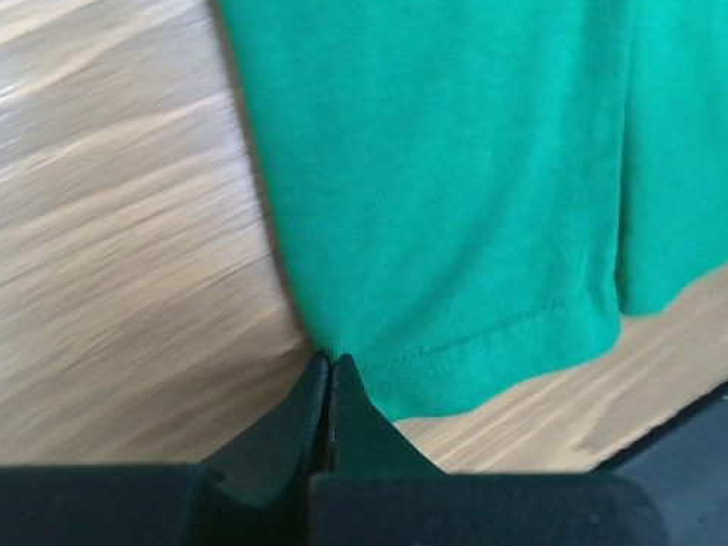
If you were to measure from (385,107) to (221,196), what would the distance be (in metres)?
0.043

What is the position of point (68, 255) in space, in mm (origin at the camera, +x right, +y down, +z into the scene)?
(-60, -4, 117)

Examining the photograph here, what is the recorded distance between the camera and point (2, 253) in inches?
4.40

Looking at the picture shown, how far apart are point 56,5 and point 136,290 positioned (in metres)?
0.056

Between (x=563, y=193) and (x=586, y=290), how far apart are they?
3.4cm

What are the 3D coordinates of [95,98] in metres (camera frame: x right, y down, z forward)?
(-0.051, -0.033, 0.110)

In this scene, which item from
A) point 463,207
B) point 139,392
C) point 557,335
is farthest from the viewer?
point 557,335

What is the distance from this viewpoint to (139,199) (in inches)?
4.71

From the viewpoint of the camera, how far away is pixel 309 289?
14.1 cm

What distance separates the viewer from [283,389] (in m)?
0.150

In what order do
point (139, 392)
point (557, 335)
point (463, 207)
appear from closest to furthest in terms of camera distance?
point (139, 392) < point (463, 207) < point (557, 335)

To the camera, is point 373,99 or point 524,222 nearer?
point 373,99

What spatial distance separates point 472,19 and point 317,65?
0.041 m

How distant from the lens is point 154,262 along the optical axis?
12.5 centimetres

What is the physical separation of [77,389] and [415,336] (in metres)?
0.085

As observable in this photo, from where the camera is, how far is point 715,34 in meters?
0.171

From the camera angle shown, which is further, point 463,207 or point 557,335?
point 557,335

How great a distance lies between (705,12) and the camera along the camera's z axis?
0.166 metres

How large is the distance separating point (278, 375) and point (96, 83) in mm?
78

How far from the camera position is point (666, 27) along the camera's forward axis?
0.162 meters

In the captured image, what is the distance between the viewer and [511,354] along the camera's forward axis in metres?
0.175

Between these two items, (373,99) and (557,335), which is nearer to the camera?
(373,99)

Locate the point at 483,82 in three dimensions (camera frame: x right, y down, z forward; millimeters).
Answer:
(30, -47, 146)
